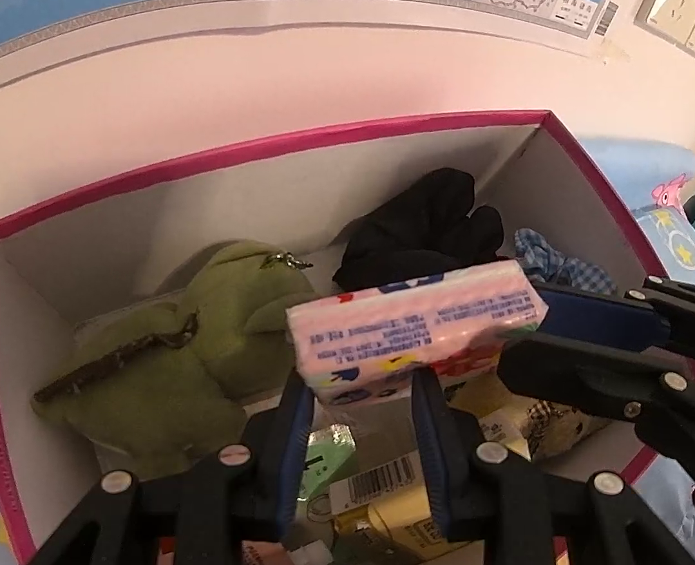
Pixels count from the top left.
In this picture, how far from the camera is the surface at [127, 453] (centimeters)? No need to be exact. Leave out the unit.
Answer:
12
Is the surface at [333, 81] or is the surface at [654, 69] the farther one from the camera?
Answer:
surface at [654, 69]
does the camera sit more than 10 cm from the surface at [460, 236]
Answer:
Yes.
